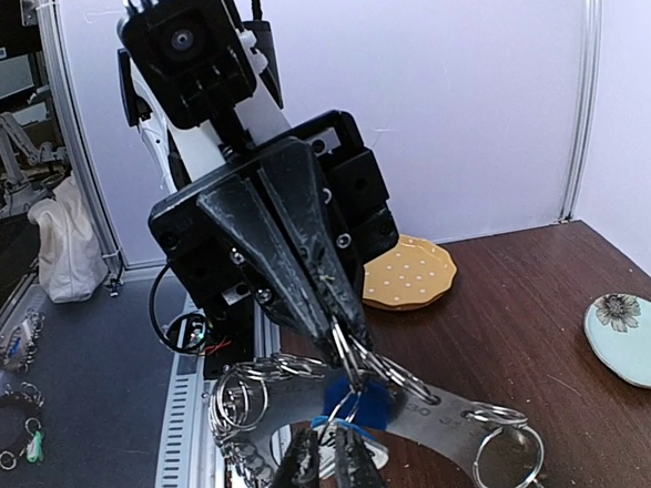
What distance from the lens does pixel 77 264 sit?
22.49 inches

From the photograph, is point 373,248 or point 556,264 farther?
point 556,264

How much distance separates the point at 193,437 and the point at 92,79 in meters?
0.567

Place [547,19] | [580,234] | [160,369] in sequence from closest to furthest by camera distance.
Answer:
1. [160,369]
2. [547,19]
3. [580,234]

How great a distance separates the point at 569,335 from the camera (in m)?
0.465

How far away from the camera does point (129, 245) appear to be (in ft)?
2.201

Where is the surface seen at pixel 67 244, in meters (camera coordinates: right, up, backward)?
(-0.459, -0.002, -0.562)

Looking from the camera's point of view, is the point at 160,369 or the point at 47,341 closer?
the point at 160,369

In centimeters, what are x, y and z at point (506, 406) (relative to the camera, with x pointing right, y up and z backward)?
(21.7, -19.4, -38.7)

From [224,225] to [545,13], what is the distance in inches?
30.66

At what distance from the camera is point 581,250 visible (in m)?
0.638

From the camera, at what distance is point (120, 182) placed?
1.991ft

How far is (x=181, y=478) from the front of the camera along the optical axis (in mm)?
335

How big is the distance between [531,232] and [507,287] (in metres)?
0.212

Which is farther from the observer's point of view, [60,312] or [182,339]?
[60,312]

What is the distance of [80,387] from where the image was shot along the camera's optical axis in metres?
0.435

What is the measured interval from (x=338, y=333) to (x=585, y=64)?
0.856m

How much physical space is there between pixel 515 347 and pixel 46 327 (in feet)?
2.532

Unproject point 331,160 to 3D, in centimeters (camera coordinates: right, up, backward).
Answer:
(0.2, 3.7, -16.3)

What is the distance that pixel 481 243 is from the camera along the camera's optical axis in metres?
0.690

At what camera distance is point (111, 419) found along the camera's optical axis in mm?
395

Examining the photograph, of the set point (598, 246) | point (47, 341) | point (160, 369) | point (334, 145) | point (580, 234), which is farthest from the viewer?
point (580, 234)

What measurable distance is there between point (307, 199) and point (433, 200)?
65.5 centimetres
